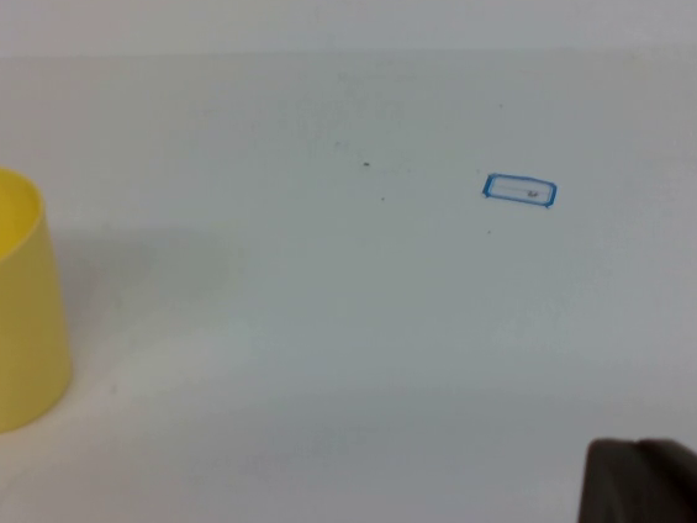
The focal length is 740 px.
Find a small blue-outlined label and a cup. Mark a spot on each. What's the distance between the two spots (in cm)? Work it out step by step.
Small blue-outlined label: at (518, 189), depth ≈ 39.4 cm
Cup: at (0, 308), depth ≈ 24.6 cm
Gap across the image ≈ 21.4 cm
Depth gap = 39.4 - 24.6 = 14.8 cm
Total distance = sqrt(gap across the image^2 + depth gap^2) = sqrt(21.4^2 + 14.8^2) = 26.0 cm
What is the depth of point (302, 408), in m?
0.289
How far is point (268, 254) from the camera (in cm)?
35.9
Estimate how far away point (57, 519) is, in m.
0.256
